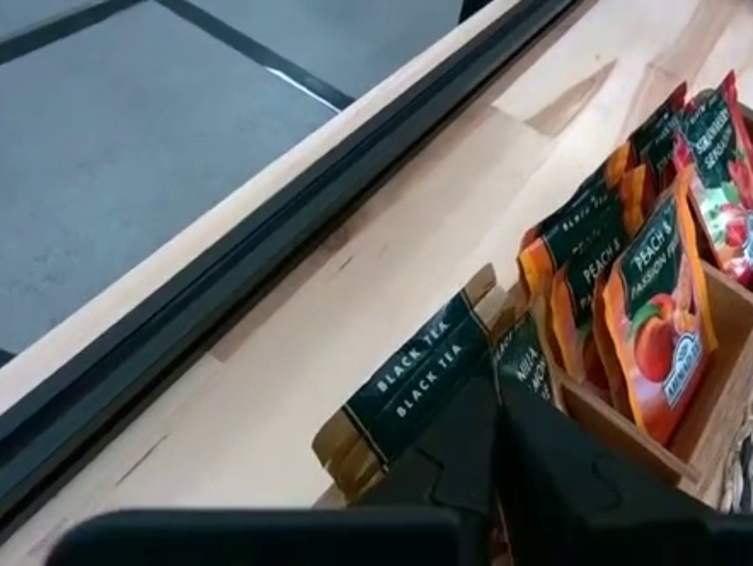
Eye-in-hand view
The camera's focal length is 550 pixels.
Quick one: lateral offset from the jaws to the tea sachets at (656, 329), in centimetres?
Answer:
right 5.5 cm
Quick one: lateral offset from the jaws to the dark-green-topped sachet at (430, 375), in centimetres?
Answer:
left 1.4 cm
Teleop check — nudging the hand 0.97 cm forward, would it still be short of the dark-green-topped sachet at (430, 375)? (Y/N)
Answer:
Y
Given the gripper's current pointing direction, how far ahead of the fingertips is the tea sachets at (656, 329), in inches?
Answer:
about 2.5 in
